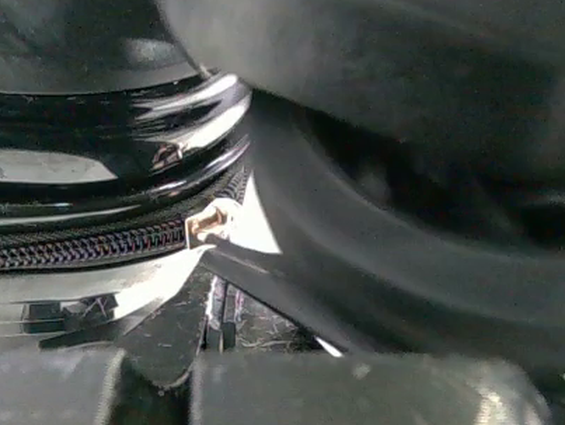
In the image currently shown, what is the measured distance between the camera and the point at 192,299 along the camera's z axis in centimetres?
10.6

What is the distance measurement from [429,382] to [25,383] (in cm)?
2.5

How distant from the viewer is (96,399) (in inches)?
1.41

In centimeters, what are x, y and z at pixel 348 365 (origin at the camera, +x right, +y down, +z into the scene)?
(0.4, 1.0, 3.5)

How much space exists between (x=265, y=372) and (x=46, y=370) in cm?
1.4

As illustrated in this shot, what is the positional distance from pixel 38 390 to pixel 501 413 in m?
0.03

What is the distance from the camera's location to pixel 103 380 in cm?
3.7

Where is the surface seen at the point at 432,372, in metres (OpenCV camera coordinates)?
(0.009, 0.010, 0.035)

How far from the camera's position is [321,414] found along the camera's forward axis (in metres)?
0.03

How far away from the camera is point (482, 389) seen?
0.03m

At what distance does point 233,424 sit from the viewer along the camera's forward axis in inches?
1.28

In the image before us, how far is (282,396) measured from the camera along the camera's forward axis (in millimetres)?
33

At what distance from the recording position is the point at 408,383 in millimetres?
34
